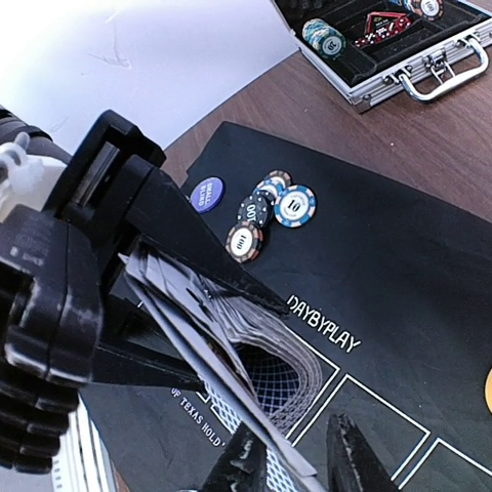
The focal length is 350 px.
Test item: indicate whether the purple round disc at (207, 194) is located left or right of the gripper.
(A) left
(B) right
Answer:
(A) left
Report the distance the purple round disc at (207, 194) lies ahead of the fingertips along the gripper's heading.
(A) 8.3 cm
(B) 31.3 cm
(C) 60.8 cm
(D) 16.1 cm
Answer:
(B) 31.3 cm
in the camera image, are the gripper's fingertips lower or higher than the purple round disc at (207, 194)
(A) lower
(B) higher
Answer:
(A) lower
